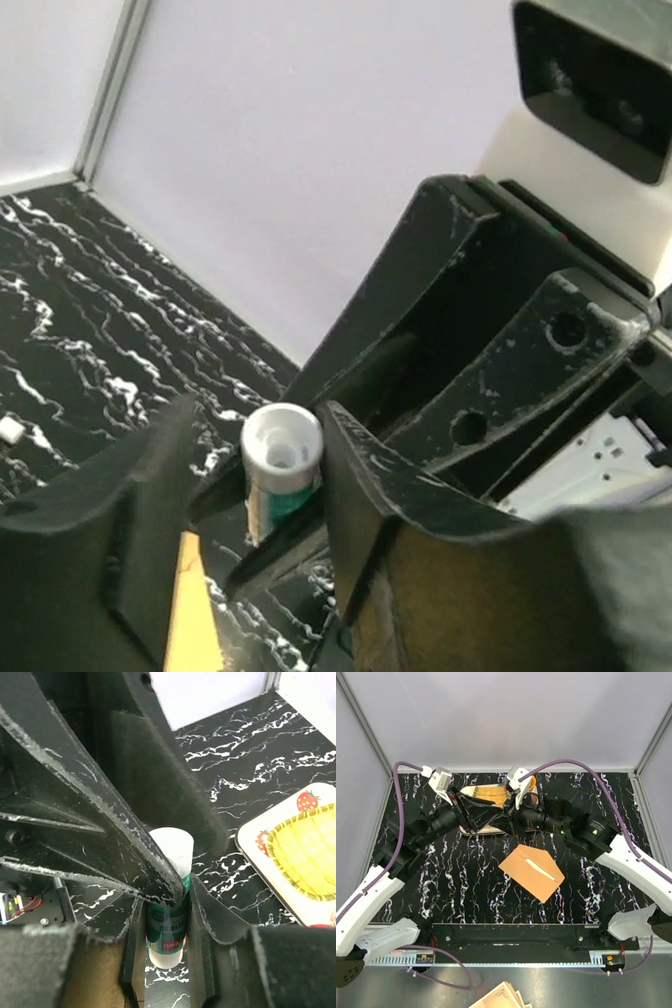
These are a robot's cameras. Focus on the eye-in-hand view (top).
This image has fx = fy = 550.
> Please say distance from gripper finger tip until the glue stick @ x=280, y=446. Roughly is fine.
2 centimetres in a straight line.
